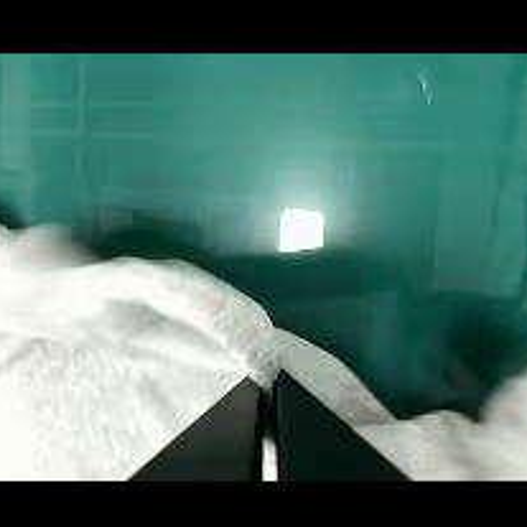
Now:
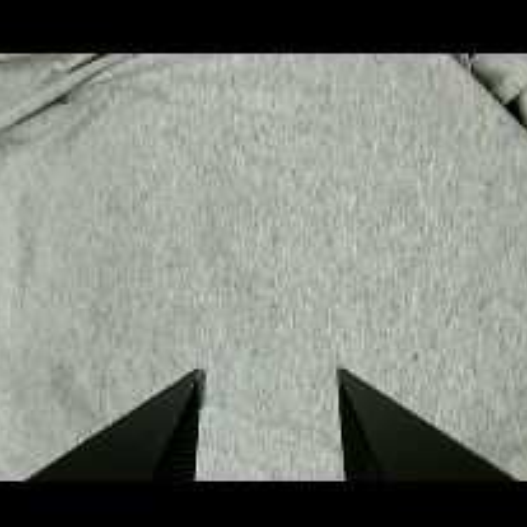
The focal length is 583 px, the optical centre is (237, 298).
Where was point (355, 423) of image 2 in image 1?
on the gripper
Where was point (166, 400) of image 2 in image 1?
on the gripper
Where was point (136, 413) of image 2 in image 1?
on the gripper
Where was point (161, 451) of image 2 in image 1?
on the gripper
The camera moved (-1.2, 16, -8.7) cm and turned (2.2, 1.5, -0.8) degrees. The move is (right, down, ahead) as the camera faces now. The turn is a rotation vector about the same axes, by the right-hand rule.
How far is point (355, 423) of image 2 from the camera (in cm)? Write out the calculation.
Match in image 1: it moves with the camera, so can't triangulate
Depth by eye ~ 14.8 cm
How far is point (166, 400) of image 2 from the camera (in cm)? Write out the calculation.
Match in image 1: it moves with the camera, so can't triangulate
Depth by eye ~ 14.1 cm
